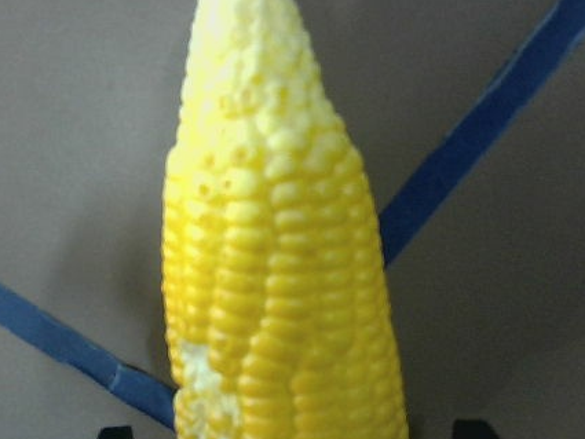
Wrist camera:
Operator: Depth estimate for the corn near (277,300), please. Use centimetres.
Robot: 11.0 centimetres
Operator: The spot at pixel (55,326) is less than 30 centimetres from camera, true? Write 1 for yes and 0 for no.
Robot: 1
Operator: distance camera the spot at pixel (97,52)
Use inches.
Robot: 5.4 inches
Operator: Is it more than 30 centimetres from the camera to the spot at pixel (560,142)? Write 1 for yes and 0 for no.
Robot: 0
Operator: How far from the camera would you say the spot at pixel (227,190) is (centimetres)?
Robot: 10.9 centimetres
